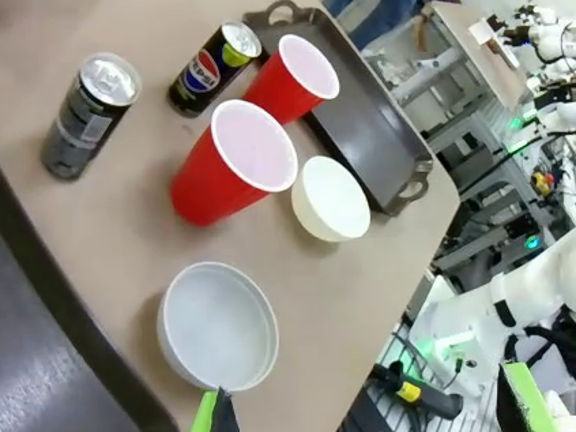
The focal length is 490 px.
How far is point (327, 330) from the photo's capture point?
0.55m

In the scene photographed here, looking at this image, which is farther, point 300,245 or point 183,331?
point 300,245

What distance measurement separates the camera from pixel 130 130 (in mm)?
487

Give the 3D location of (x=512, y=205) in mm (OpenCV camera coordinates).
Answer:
(1238, -56, 2535)

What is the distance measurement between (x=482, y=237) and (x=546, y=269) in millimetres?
1803

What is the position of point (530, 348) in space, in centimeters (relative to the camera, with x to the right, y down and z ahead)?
(126.4, 71.2, 232.7)

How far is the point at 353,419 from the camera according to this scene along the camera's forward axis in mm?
688

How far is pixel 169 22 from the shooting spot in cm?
60.4

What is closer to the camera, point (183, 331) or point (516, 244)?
point (183, 331)

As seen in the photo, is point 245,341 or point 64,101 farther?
point 245,341

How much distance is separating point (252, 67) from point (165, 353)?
17.88 inches

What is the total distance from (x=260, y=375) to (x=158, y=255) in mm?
142

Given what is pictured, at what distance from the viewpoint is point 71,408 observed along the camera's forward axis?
0.32 m

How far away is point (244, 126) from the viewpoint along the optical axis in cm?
45.5

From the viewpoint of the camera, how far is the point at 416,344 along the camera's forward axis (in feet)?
2.93

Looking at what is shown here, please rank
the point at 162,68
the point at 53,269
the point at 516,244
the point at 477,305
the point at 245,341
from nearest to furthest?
1. the point at 53,269
2. the point at 245,341
3. the point at 162,68
4. the point at 477,305
5. the point at 516,244

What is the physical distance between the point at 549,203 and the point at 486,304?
168.9 cm

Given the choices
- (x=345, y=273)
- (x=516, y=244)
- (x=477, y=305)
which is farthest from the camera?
(x=516, y=244)

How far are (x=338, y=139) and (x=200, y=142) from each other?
1.194 feet

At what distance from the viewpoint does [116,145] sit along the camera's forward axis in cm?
46.6

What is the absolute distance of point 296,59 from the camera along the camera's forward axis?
0.57m

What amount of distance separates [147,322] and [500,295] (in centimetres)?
68.8

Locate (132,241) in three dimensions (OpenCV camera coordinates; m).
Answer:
(-0.141, 0.024, 0.432)
